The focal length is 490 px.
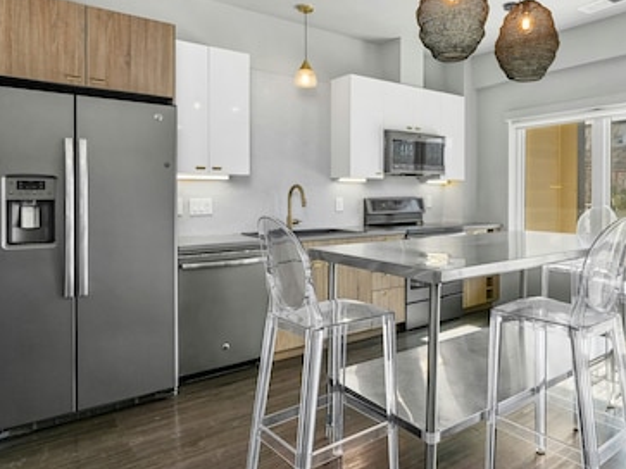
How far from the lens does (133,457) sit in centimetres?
256

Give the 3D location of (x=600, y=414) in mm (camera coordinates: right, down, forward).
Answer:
(1418, 885, 2299)

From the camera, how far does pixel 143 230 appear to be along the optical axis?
3.07 meters

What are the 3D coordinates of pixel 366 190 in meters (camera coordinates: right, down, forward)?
(0.55, -0.44, 4.79)

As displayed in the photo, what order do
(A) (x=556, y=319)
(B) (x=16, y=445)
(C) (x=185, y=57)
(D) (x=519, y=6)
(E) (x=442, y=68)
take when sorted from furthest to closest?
1. (E) (x=442, y=68)
2. (C) (x=185, y=57)
3. (B) (x=16, y=445)
4. (D) (x=519, y=6)
5. (A) (x=556, y=319)

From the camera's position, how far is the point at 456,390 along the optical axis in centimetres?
230

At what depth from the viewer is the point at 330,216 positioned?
15.1 feet

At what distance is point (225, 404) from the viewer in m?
3.09

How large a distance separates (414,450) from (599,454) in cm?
93

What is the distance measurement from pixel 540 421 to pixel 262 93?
3180 mm

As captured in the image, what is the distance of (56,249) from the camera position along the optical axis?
283 centimetres

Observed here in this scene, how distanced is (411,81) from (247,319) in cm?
279

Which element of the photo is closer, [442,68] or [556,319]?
[556,319]

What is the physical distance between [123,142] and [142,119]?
0.57 ft

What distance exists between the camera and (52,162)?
9.18 ft

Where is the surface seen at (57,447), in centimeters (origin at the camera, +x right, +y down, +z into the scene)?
(-122, 103, 271)

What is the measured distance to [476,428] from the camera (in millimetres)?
2596

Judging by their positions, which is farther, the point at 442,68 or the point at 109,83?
the point at 442,68

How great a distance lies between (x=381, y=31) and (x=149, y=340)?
3270 millimetres

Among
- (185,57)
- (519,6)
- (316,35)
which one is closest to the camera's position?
(519,6)

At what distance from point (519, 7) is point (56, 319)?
2910 millimetres

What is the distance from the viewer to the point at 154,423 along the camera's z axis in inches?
115

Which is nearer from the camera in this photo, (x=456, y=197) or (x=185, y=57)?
(x=185, y=57)
